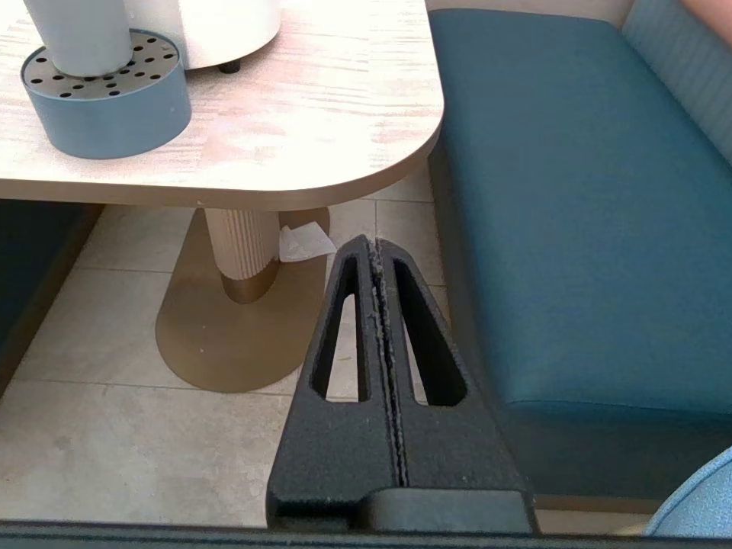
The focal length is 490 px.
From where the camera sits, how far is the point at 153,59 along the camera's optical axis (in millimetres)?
380

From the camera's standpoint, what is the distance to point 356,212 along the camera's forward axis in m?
1.401

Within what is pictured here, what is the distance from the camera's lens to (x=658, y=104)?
3.295ft

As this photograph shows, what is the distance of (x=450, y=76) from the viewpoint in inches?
42.30

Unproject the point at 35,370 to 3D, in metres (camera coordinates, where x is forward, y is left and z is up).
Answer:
(0.971, 0.690, -0.202)

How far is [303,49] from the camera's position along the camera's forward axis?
500 mm

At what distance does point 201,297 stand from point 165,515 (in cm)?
48.4

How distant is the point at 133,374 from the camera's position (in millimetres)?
990

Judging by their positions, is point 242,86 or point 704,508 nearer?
point 704,508

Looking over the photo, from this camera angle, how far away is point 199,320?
1.104 meters

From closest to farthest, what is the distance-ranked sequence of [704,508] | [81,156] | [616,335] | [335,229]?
[704,508], [81,156], [616,335], [335,229]

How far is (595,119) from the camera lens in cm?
96.3

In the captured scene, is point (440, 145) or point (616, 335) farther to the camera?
point (440, 145)

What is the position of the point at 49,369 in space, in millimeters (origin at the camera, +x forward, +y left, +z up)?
(976, 663, -199)

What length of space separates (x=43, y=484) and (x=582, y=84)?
1305mm

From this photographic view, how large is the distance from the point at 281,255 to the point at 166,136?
82.8 cm

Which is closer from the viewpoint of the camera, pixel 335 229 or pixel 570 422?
pixel 570 422

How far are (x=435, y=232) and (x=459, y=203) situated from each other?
495 mm

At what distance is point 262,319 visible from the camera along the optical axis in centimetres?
111.6

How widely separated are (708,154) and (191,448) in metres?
1.062

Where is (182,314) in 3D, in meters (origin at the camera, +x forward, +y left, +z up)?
(1.110, 0.425, -0.093)

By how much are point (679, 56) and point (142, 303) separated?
4.210 ft

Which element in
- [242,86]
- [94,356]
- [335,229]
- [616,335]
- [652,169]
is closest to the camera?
[242,86]
